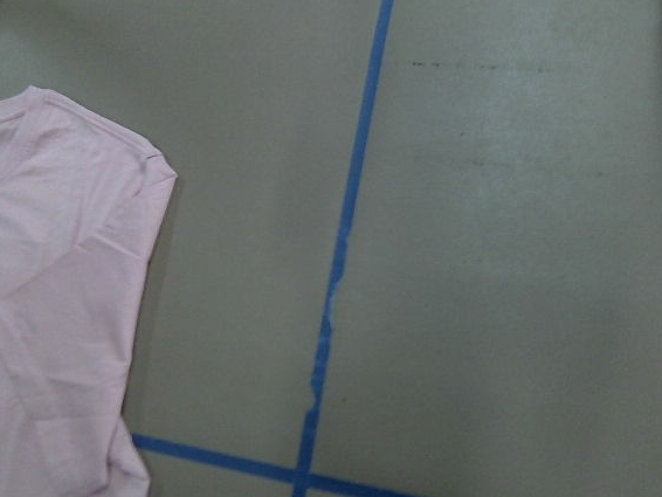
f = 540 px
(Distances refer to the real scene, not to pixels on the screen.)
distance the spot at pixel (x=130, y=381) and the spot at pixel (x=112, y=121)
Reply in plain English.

Best guess: 224 millimeters.

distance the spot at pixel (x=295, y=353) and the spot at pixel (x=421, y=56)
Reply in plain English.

Best guess: 252 millimeters.

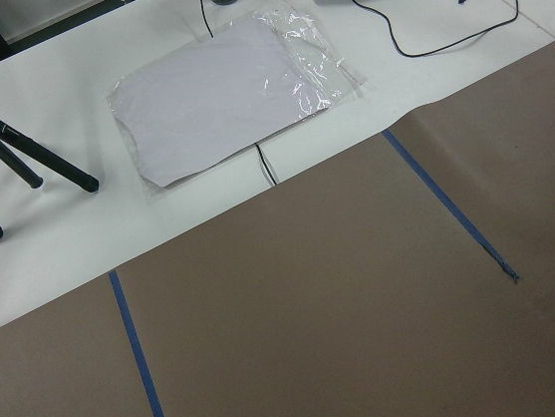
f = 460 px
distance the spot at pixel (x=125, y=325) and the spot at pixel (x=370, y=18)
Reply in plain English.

Best guess: 718 millimeters.

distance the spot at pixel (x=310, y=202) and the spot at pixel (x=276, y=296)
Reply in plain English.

Best guess: 131 millimeters.

